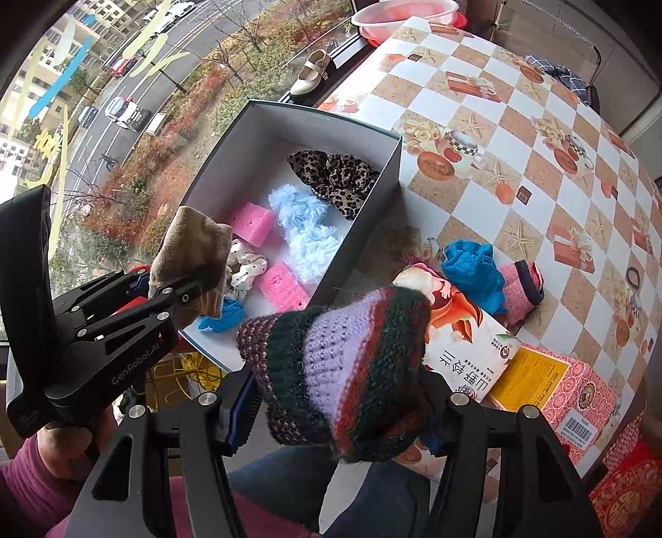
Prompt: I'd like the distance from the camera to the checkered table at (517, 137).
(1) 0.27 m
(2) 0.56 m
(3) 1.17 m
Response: (1)

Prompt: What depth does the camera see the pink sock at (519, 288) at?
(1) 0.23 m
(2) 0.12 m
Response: (1)

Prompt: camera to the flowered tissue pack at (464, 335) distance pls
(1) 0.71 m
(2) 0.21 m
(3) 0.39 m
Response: (2)

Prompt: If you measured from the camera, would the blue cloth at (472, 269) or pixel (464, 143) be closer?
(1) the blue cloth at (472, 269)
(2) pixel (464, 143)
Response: (1)

